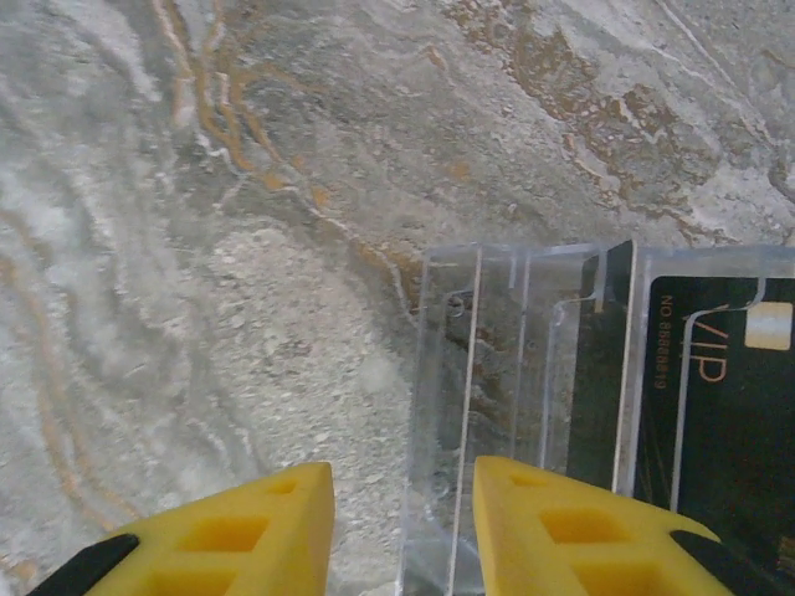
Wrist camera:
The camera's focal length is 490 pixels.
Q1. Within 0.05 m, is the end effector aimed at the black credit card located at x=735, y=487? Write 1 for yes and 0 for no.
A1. 0

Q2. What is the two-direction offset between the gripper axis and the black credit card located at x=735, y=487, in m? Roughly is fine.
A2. Right 0.08 m, down 0.02 m.

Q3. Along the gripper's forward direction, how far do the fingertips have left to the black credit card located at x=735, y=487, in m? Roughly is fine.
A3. 0.02 m.

